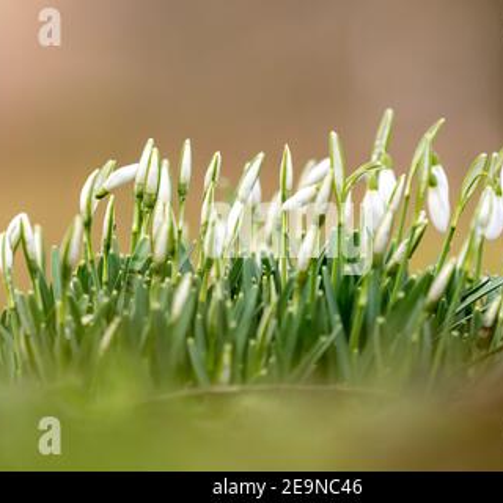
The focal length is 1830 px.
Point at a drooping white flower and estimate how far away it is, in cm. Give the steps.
Pixel: (439, 198)
Edge pixels: (437, 165), (440, 231)
Size in pixels = √((440 - 437)² + (231 - 165)²) = 66 px
Actual size ≈ 2.3 cm
Depth = focal length × actual size / size in pixels = 1830 × 2.3 / 66 = 63.8 cm
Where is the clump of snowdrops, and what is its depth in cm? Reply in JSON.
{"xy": [272, 280], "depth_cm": 65.5}
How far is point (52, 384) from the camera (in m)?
0.619
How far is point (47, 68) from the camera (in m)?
0.718
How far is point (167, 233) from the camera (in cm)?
64.2
